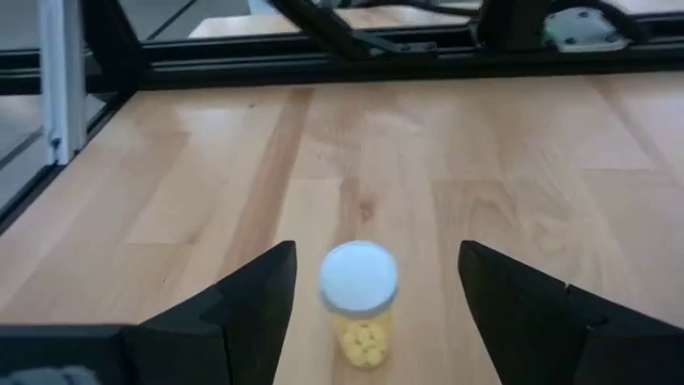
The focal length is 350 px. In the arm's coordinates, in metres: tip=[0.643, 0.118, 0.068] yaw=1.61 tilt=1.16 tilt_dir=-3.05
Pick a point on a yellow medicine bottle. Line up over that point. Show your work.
Yellow medicine bottle: at (359, 274)
Where the gripper would land: (377, 262)
Gap right in the picture ≈ -0.006 m
Gap up in the picture ≈ -0.004 m
Picture right, in the arm's axes = (cos(yaw), sin(yaw)) = (cos(1.61), sin(1.61)) = (-0.039, 0.999)
Picture up, in the arm's axes = (-sin(yaw), cos(yaw)) = (-0.999, -0.039)
Move = gap right · picture right + gap up · picture up = -0.006 · (-0.039, 0.999) + (-0.004) · (-0.999, -0.039) = (0.004, -0.006) m
Goal = tip + move = (0.643, 0.118) + (0.004, -0.006) = (0.647, 0.112) m
Length of the move = √(0.004² + (-0.006)²) = 0.007 m
Lined up before moving (within 0.02 m)? 0.007 < 0.02, so yes
